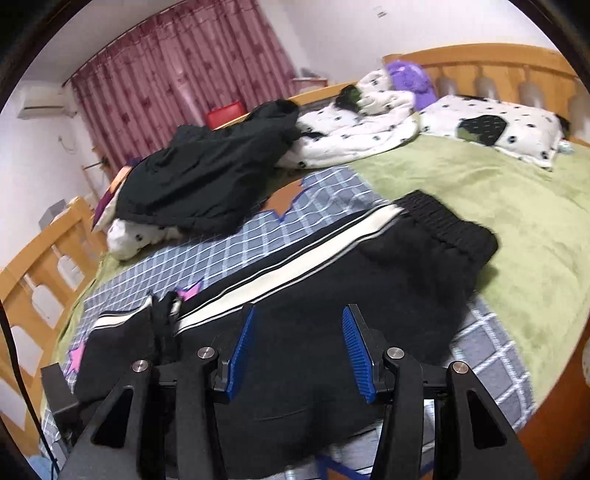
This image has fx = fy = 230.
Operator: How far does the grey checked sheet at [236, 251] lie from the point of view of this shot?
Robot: 17.7 in
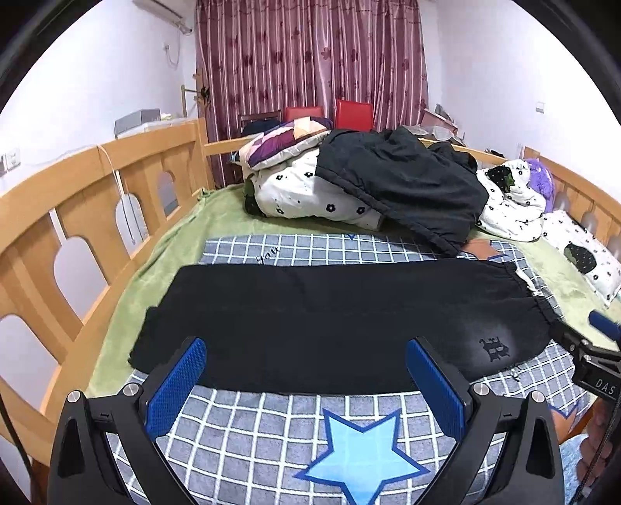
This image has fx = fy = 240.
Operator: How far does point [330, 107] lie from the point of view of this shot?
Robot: 75.8 in
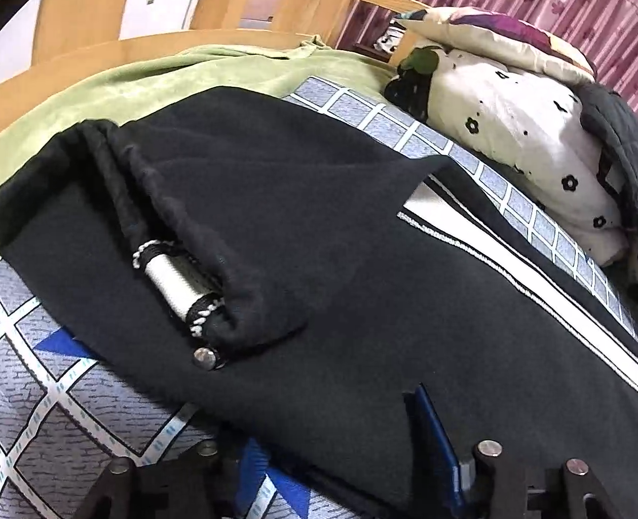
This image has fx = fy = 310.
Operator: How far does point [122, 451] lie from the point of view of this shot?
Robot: 2.8 in
